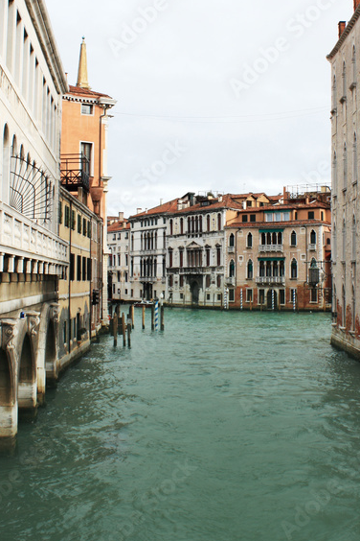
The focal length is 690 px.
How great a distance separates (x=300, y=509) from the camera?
1039cm

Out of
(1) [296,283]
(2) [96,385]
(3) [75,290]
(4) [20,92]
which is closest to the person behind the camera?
(4) [20,92]

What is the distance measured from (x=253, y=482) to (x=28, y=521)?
3.65m

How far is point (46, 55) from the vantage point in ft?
64.2

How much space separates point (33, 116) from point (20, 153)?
234 cm

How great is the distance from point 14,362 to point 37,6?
28.4 feet

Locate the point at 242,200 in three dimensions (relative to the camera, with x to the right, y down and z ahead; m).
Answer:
(5.85, -6.48, 64.21)

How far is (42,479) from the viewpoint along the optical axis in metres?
11.9

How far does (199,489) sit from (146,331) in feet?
103

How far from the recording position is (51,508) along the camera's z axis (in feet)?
34.8

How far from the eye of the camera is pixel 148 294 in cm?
7421

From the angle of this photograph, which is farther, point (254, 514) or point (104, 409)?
point (104, 409)

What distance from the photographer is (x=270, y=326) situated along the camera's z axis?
145 feet

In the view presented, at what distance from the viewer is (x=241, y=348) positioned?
105 feet

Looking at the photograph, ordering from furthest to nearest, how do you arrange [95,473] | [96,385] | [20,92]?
[96,385], [20,92], [95,473]

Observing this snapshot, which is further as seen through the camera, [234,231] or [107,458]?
[234,231]

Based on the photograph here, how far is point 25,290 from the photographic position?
15035 millimetres

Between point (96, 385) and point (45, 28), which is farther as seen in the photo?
point (96, 385)

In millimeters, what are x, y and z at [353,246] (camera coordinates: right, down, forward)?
(6675, -900, 26394)

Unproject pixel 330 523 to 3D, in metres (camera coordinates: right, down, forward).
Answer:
(2.08, 3.44, 9.84)

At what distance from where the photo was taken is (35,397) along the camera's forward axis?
17.0m

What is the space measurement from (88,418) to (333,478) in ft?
22.5

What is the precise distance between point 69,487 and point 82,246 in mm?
18383
